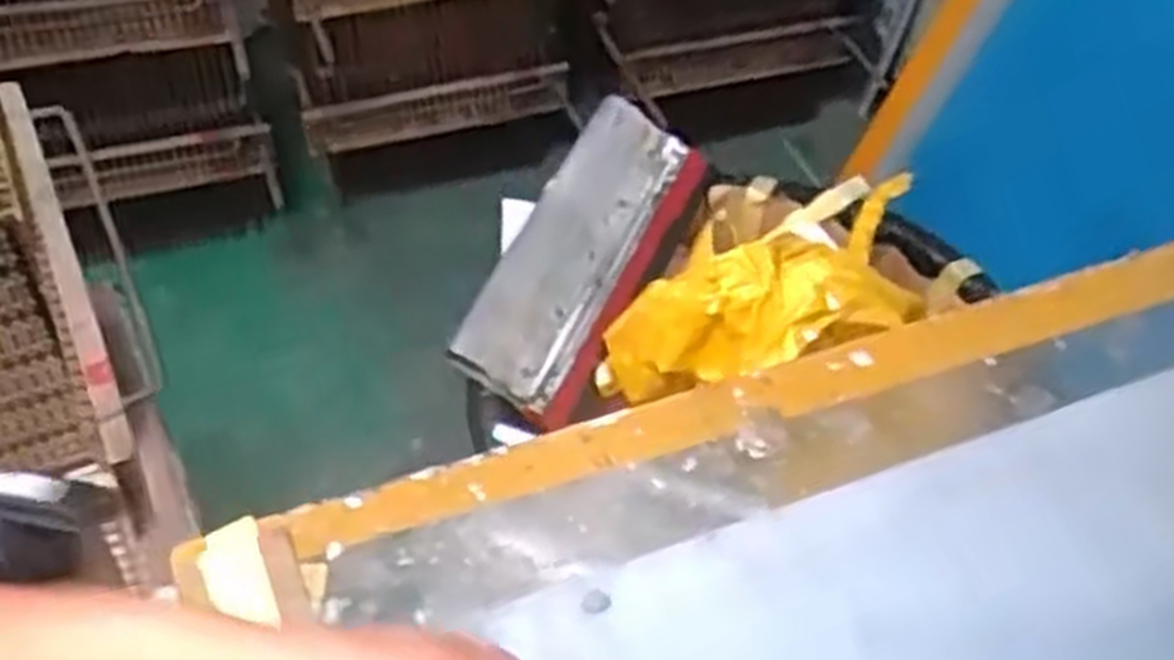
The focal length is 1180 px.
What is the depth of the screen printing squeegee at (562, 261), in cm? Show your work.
Opposite edges: (662, 130), (499, 397)
Physical size: about 28.5 cm
Size in pixels = sqrt((662 - 499)^2 + (397 - 130)^2) = 313 px
Distance from the camera = focal length * physical size / size in pixels = 1180 * 28.5 / 313 = 107.4 cm
